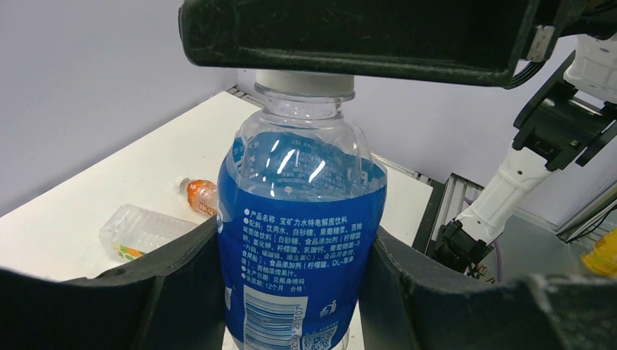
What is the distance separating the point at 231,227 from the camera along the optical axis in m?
0.095

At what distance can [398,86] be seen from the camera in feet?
2.651

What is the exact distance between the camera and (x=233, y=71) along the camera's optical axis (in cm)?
102.5

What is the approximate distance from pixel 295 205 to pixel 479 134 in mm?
821

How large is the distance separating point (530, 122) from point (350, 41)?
0.426 metres

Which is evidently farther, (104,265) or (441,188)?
(441,188)

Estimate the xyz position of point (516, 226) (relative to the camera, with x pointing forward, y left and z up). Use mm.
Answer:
(775, -523, -118)

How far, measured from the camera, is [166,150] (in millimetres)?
781

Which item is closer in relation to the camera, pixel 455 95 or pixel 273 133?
pixel 273 133

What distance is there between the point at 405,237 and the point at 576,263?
1.335ft

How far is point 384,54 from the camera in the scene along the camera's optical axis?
0.076 meters

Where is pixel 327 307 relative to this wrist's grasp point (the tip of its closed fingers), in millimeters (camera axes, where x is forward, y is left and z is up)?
(-48, -12, -25)

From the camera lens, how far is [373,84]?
838mm

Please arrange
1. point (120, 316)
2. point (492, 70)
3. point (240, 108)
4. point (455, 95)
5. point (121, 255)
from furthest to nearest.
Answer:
1. point (240, 108)
2. point (455, 95)
3. point (121, 255)
4. point (492, 70)
5. point (120, 316)

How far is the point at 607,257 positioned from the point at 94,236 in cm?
105.0

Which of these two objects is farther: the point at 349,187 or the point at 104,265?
the point at 104,265

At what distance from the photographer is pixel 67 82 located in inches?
23.01

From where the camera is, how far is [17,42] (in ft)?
1.616

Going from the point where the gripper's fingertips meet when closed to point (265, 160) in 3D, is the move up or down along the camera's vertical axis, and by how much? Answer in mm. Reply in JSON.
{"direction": "up", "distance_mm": 22}

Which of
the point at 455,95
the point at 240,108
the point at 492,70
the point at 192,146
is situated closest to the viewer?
the point at 492,70

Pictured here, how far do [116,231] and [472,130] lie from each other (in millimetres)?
800

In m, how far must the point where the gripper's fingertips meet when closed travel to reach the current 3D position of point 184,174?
0.647

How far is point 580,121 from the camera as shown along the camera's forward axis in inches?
14.59

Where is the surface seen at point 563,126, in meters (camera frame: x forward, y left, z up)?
(0.378, -0.312, 0.063)

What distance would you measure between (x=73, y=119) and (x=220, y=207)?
0.698 metres

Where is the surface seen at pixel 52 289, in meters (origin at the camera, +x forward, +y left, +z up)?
(0.043, 0.035, -0.015)

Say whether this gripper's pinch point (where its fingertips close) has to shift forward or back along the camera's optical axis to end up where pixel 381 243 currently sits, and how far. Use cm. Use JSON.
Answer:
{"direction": "back", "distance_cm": 5.0}
